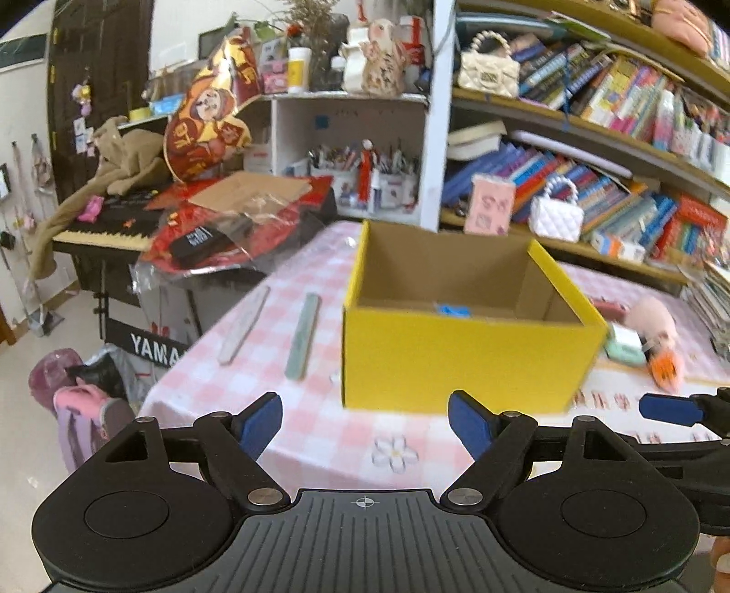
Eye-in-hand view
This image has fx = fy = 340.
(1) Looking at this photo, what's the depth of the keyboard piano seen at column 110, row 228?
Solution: 70.0 cm
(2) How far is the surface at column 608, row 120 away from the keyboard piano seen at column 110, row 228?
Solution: 126.5 cm
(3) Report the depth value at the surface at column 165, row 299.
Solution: 112.5 cm
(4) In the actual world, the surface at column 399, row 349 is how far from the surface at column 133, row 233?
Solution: 74.4 cm
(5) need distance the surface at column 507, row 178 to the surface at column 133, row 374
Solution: 132.8 cm
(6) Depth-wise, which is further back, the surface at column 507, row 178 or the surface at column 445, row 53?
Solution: the surface at column 507, row 178
